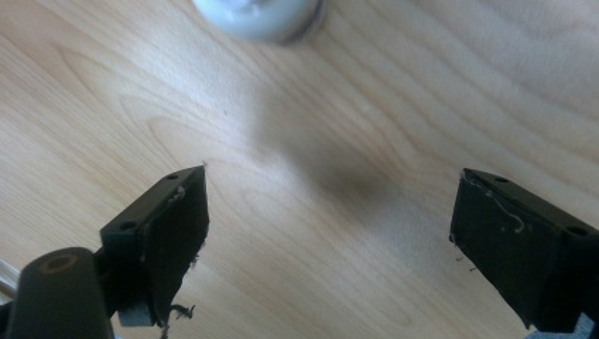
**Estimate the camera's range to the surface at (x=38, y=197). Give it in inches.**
6.0 in

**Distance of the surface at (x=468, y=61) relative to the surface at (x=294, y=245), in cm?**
10.5 cm

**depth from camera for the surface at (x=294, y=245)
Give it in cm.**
14.6 cm

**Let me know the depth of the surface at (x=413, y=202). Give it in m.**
0.133 m

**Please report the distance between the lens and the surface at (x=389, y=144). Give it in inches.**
5.0 in

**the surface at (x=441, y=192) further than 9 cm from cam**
yep

